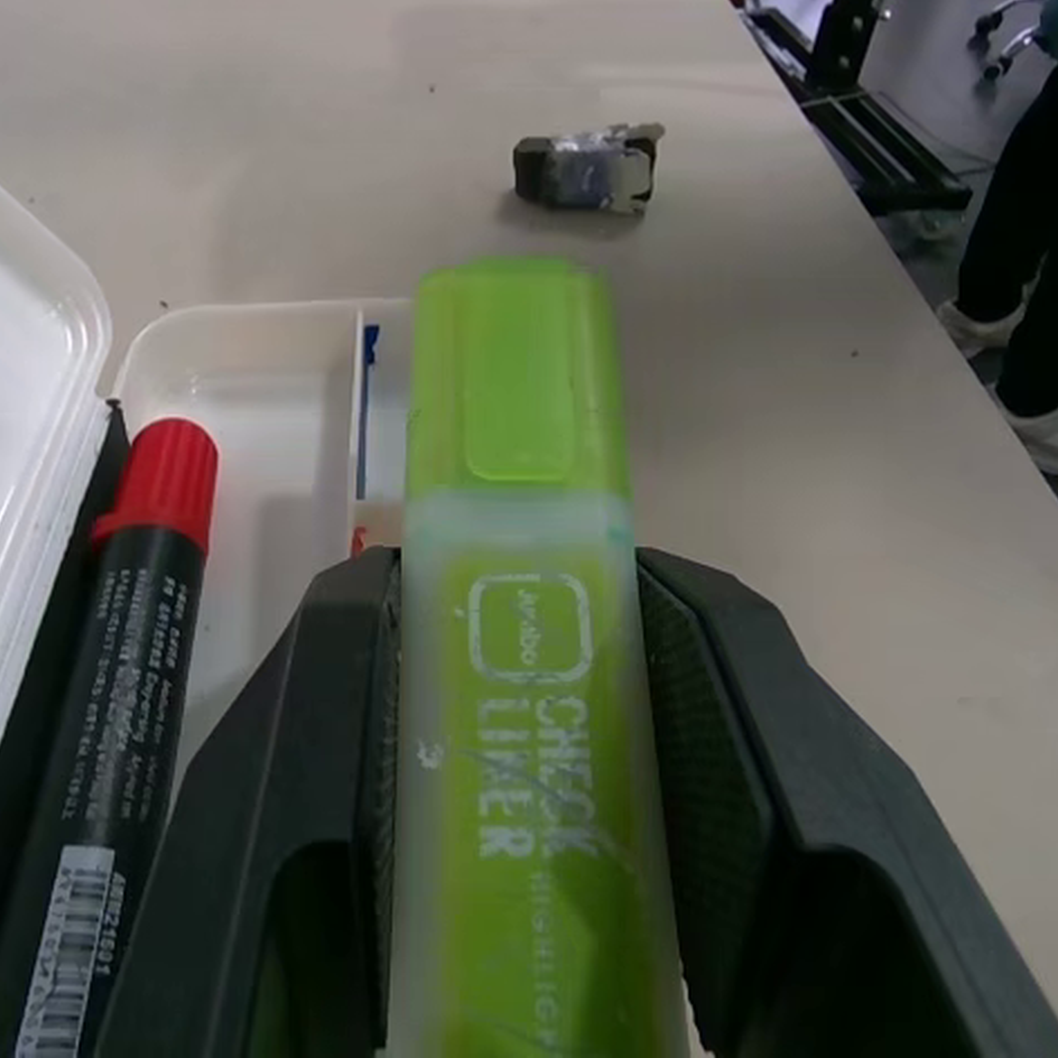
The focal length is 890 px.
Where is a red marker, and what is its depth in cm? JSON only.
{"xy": [131, 657], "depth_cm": 13.3}
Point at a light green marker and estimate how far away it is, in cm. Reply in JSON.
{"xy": [509, 633], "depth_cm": 8.4}
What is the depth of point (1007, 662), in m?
0.154
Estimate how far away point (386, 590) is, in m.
0.089
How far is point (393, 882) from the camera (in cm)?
7.3
